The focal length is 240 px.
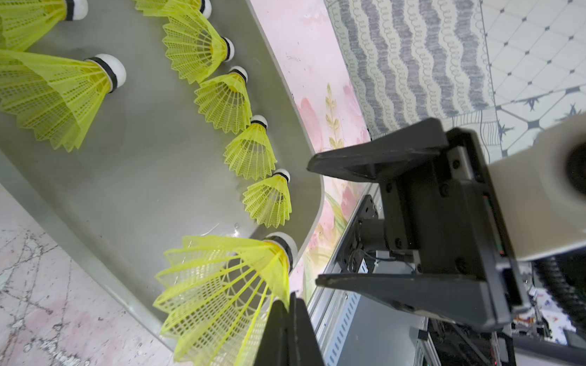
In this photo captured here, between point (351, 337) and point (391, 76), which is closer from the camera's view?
point (351, 337)

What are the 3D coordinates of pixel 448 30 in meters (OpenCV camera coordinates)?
(0.334, -0.307, 0.512)

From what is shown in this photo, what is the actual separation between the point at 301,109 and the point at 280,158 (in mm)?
121

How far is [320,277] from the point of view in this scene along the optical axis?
0.129 metres

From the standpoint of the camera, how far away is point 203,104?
10.67 inches

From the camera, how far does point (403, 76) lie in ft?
1.980

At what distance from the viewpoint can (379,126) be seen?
27.72 inches

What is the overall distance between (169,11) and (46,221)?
202 mm

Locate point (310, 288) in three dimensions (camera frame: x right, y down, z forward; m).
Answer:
(0.028, 0.163, 0.393)

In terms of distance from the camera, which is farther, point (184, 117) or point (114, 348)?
point (184, 117)

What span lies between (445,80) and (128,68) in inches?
24.84

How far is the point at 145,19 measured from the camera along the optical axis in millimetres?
234

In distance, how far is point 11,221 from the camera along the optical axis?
0.159 metres

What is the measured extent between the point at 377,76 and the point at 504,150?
34.8cm

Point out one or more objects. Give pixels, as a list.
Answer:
- neon yellow shuttlecock [221,296]

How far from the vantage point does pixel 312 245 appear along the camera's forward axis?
0.408m

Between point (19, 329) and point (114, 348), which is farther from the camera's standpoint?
point (114, 348)

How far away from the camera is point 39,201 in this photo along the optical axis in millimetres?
128
